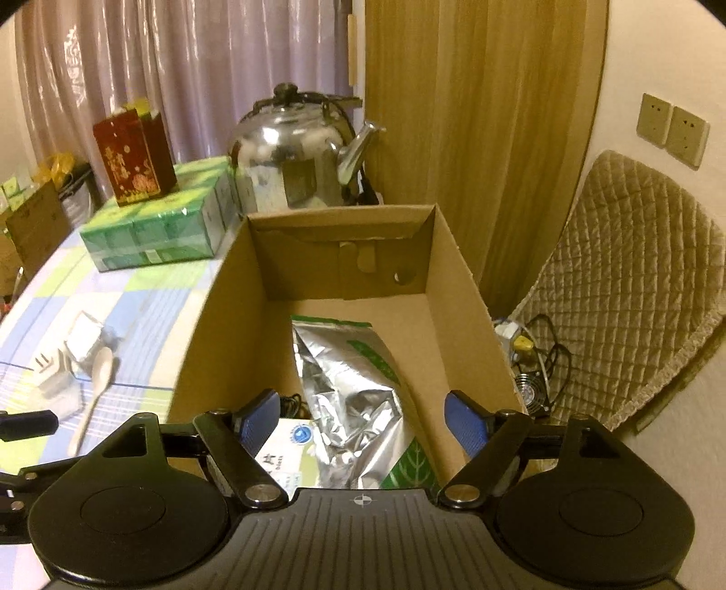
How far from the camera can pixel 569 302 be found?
0.61 metres

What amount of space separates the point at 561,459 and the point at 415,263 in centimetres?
34.7

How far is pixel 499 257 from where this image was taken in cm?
78.8

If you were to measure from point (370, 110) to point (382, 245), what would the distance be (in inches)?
13.20

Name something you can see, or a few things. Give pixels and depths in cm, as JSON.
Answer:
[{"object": "white packet", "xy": [291, 449], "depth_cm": 24.0}, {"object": "silver foil bag", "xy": [350, 390], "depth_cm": 22.4}]

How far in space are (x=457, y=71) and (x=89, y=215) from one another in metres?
1.65

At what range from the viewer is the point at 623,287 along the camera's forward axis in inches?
17.92

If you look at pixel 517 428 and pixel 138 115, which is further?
pixel 138 115

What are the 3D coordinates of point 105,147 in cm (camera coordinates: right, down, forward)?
(-41.5, -27.3, 38.5)

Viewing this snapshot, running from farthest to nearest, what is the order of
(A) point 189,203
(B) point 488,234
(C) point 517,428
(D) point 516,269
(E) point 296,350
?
(D) point 516,269
(B) point 488,234
(A) point 189,203
(E) point 296,350
(C) point 517,428

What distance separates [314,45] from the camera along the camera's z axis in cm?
100.1

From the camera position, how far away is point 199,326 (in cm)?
23.2

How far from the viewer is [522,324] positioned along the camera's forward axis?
2.550ft

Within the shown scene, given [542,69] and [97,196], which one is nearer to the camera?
[542,69]

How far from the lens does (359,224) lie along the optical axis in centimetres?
35.4

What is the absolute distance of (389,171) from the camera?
2.055ft

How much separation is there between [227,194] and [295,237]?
292 millimetres

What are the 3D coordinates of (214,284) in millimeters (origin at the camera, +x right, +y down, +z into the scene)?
(-122, -26, 264)
